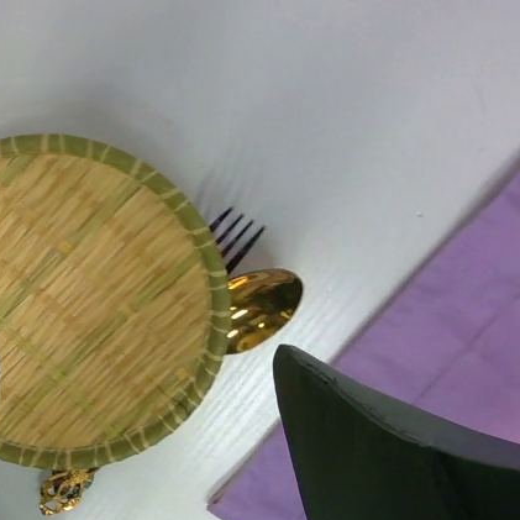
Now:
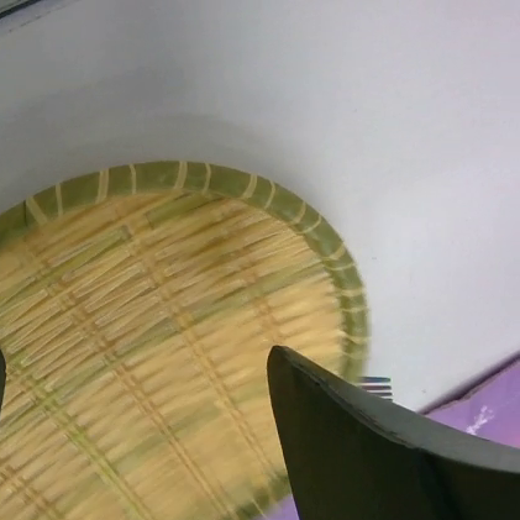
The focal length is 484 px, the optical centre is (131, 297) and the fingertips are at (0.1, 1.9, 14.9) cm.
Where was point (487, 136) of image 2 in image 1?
out of view
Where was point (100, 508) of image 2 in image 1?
[58, 403]
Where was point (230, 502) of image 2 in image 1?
[163, 394]
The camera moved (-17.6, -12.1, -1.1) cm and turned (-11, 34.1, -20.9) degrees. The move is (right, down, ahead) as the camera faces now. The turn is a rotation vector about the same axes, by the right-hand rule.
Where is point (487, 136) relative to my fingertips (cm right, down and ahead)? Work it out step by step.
In image 1: out of view, so can't triangulate
Depth by eye ≈ 19.4 cm
Right of the camera ≈ 14.5 cm
Down from the camera ≈ -6.6 cm
From the fingertips = (right, down, depth) − fingertips = (14.5, -6.6, 19.4) − (0.1, 1.9, 14.9) = (14.4, -8.5, 4.5) cm
Between the fingers? no
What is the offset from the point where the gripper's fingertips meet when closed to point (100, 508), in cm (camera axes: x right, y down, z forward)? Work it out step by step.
In image 1: (58, 403)
Lens distortion: small
Without the rotation = (58, 403) rotated by (11, -34.1, 20.9) degrees = (-334, 218)
Parallax in x = -334 − 100 = -434 px
Pixels from centre = -334 − 131 = -465 px
Depth = (focal length × move right − pixels from centre × move ahead) / parallax = (484 × (-17.6) − (-465) × (-1.1)) / (-434) = (-8518.4 − 511.5) / (-434) = -9029.9 / (-434) = 20.8 cm
Right of the camera = (x − centre x) × depth / focal length = (100 − 131) × 20.8 / 484 = -1.3 cm
Down from the camera = (y − centre y) × depth / focal length = (508 − 297) × 20.8 / 484 = 9.1 cm
From the fingertips = (right, down, depth) − fingertips = (-1.3, 9.1, 20.8) − (0.1, 1.9, 14.9) = (-1.4, 7.2, 5.9) cm
Between the fingers? no
